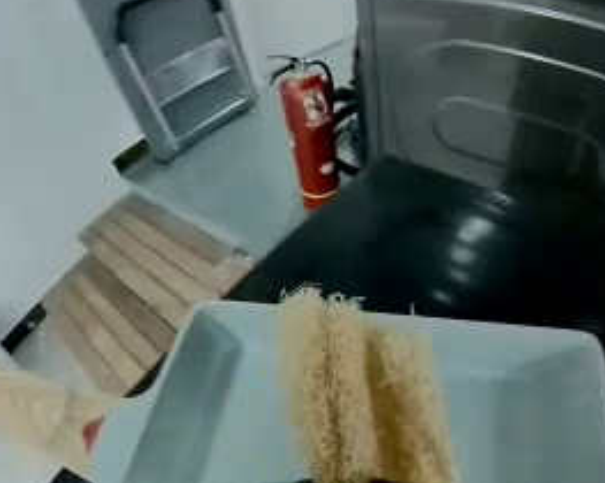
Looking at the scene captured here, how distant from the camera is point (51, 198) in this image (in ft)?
4.84

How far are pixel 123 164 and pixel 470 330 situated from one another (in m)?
1.87

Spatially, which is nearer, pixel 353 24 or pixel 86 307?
pixel 86 307

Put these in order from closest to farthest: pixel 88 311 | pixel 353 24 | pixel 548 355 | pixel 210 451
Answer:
pixel 548 355 → pixel 210 451 → pixel 88 311 → pixel 353 24

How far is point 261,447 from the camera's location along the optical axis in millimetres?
153

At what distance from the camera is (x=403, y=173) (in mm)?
286

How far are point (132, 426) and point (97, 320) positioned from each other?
1.44m

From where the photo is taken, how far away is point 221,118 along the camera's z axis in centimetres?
176.6

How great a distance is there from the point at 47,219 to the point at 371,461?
185.8 centimetres

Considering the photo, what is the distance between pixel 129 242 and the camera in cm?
146.2

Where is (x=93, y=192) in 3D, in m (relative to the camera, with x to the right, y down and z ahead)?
(-1.017, -0.267, 1.623)

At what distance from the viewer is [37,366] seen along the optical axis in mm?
1355

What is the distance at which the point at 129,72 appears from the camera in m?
1.36

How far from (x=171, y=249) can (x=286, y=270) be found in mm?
1229

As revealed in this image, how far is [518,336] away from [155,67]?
1.71 m

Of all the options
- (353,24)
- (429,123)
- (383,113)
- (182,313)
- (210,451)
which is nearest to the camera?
(210,451)

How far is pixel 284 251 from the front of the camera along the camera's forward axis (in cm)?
24.7

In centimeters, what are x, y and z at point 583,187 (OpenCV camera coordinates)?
(38.7, -9.3, 40.5)

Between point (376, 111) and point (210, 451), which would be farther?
point (376, 111)

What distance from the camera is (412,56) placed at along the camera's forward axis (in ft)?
1.58

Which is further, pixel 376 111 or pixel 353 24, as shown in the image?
pixel 353 24

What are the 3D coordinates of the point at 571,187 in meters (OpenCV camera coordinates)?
(0.376, -0.093, 0.418)

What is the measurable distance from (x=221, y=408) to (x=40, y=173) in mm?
1710
